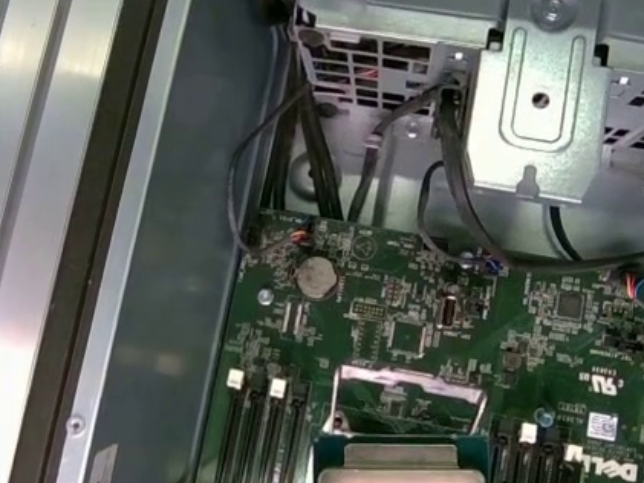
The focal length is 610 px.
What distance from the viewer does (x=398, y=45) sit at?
0.779 feet

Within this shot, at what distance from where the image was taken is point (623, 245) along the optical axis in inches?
12.04

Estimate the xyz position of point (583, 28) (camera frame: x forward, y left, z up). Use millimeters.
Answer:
(223, -98, 80)

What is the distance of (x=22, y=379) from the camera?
0.334 meters

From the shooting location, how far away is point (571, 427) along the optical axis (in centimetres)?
28.6

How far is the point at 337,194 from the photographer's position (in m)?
0.317

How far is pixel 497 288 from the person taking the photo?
11.61 inches

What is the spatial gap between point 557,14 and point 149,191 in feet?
0.540

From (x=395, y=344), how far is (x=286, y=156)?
0.113 meters

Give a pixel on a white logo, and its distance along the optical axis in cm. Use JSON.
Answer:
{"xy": [601, 468], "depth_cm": 28.3}

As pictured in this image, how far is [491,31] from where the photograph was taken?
0.229 m

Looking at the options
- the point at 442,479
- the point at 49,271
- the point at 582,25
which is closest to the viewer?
the point at 442,479

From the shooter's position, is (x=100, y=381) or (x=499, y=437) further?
(x=499, y=437)

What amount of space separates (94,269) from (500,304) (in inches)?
7.94

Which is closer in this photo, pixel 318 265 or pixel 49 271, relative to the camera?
pixel 318 265

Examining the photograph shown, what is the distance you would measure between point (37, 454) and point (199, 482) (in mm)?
156

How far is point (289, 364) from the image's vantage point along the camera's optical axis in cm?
29.8

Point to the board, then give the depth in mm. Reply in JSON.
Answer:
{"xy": [410, 318], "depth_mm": 296}

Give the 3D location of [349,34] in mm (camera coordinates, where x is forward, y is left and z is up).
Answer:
(234, -11, 81)
